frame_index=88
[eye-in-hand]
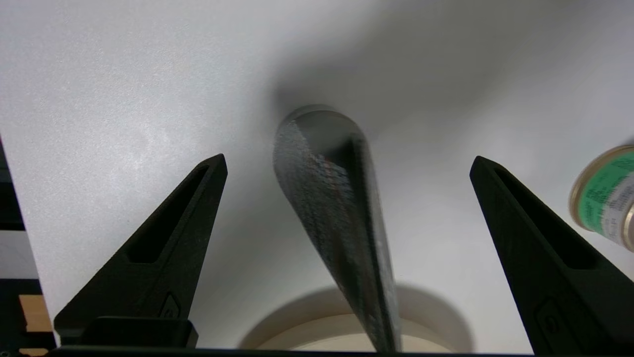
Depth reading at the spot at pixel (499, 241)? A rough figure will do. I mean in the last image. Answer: Somewhere near 4 in.
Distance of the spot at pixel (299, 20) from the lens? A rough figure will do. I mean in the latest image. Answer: I'd estimate 7 in.
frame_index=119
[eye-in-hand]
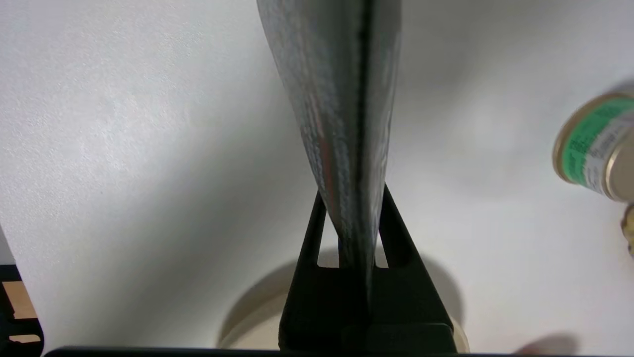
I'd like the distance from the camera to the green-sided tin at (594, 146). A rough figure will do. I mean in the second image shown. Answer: Around 8 in.
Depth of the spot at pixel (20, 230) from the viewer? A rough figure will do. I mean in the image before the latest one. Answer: The camera is 11 in from the spot at pixel (20, 230).
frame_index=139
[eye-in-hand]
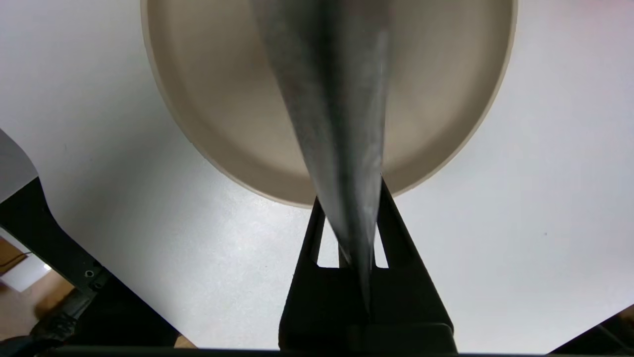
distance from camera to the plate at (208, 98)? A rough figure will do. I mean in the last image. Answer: 8 in from the camera.
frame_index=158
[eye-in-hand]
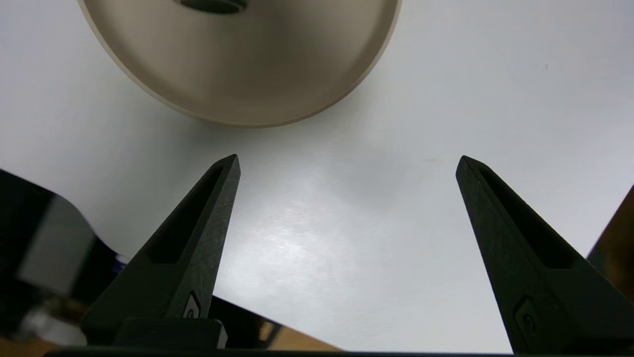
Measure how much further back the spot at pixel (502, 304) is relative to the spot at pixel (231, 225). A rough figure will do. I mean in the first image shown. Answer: 3 in, approximately.
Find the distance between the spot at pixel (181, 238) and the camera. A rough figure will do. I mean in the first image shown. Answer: It's about 3 in away.
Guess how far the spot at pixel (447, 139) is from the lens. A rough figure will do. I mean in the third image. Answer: Close to 9 in.
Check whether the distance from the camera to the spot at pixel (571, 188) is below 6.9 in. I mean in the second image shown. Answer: no
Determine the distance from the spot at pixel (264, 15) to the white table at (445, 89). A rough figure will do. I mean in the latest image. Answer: About 7 in, straight-line.
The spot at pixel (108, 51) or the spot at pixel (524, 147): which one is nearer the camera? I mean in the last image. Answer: The closer one is the spot at pixel (108, 51).
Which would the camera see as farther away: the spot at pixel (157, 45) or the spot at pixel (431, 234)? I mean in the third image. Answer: The spot at pixel (431, 234) is the farther one.
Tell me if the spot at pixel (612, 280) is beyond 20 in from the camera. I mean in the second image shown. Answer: no
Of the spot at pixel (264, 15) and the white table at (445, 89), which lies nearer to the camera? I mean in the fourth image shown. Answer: Pretty sure it's the spot at pixel (264, 15).
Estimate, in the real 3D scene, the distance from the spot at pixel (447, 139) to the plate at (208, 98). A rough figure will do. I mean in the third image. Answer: I get 7 in.
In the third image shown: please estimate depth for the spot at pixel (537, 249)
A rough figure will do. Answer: It's 13 in away.
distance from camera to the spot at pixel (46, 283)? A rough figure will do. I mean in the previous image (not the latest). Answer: Roughly 41 in from the viewpoint.
